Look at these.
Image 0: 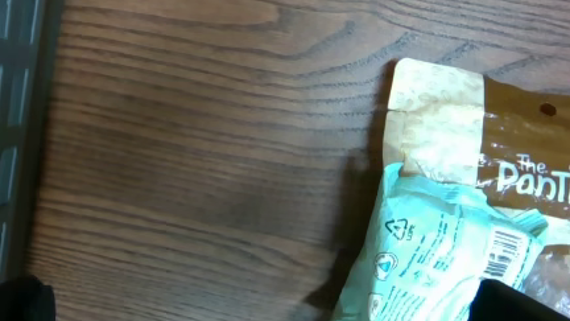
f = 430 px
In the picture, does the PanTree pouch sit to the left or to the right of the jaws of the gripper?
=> right
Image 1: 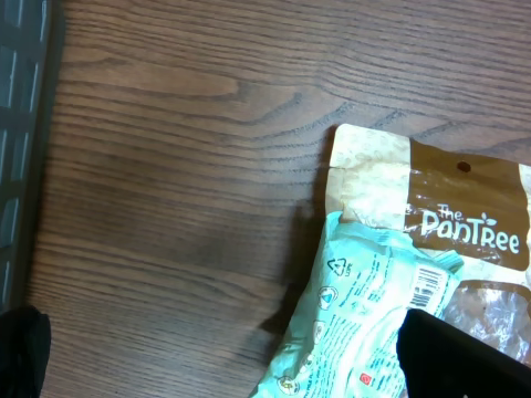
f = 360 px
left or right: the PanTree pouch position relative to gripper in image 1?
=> right
